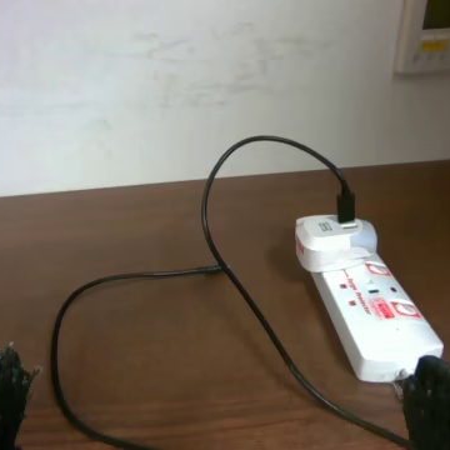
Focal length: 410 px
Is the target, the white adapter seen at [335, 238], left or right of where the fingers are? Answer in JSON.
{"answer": "right"}
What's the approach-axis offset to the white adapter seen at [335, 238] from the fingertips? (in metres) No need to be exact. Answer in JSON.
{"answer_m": 0.25}
